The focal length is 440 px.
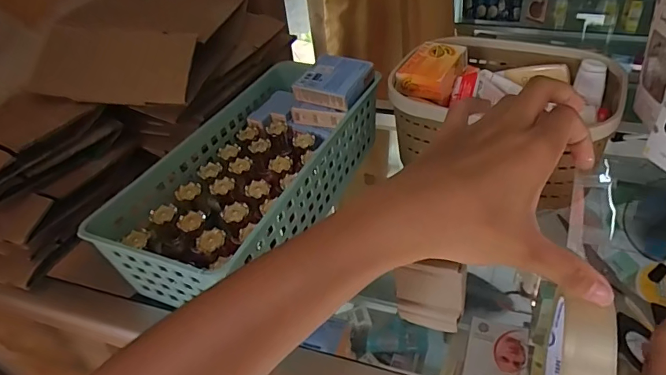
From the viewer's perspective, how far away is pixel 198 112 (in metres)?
0.478

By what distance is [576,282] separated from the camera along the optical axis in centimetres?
22.1

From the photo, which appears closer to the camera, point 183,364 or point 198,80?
point 183,364

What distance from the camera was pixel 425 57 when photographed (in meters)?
0.448

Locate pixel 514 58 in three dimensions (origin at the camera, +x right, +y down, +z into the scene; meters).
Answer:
(0.203, -0.144, 0.466)

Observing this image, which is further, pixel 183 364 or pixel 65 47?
pixel 65 47

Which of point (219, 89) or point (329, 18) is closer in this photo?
point (219, 89)

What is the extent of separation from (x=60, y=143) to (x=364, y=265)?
361 millimetres

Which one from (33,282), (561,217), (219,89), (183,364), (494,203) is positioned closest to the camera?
(494,203)

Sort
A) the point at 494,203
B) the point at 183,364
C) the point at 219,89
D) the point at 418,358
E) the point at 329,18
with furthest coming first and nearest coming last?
the point at 329,18
the point at 418,358
the point at 219,89
the point at 183,364
the point at 494,203

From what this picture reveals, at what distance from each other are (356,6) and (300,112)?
69.6 centimetres

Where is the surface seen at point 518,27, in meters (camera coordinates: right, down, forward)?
(0.714, -0.612, 1.601)

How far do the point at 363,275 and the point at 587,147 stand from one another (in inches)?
6.09

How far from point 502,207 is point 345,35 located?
0.955 m

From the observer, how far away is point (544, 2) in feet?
4.953

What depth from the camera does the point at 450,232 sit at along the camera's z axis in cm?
20.5

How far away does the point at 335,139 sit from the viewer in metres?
0.416

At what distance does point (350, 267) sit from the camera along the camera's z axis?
0.691 feet

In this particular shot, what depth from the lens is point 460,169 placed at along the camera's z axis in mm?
212

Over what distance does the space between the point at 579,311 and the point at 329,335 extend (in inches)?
11.63

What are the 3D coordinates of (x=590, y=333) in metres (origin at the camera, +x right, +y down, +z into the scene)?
(0.136, 0.077, 0.223)

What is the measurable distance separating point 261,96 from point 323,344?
0.908 ft

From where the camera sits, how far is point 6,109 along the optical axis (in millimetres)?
469
